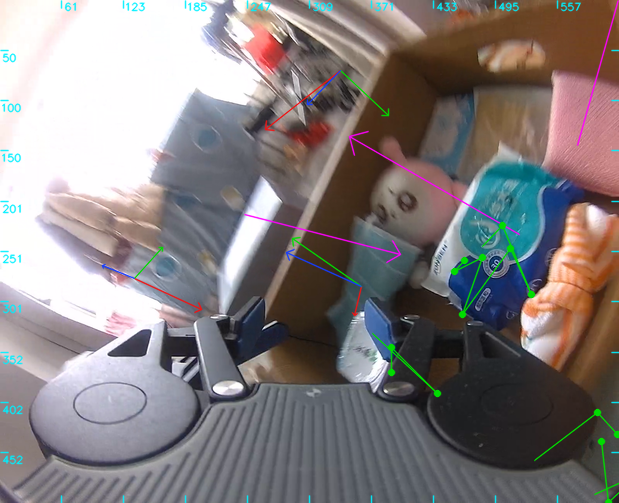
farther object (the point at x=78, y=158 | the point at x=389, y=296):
The point at x=78, y=158
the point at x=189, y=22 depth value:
1.94 m
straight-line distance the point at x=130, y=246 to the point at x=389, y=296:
1.95 m
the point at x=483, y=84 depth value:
0.27 m
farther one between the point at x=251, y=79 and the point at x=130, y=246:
The point at x=251, y=79
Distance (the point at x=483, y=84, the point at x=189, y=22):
2.81 m
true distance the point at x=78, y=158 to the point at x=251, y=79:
1.74 m
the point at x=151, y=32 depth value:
1.84 m
